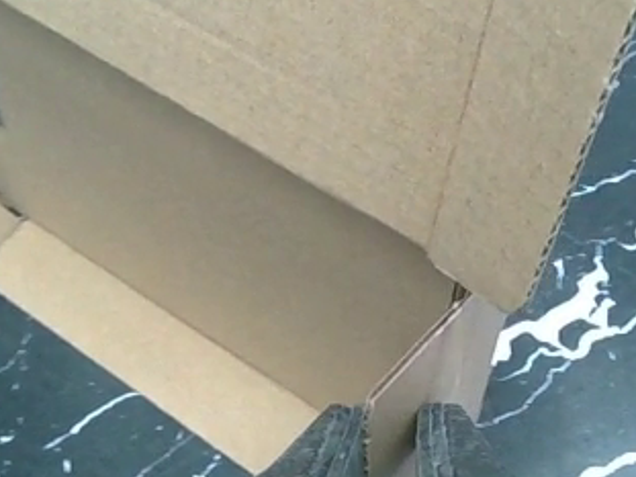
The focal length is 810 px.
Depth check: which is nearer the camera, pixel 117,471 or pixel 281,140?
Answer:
Pixel 281,140.
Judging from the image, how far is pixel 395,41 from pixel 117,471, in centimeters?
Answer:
~19.6 centimeters.
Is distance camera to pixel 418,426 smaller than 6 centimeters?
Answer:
Nope.
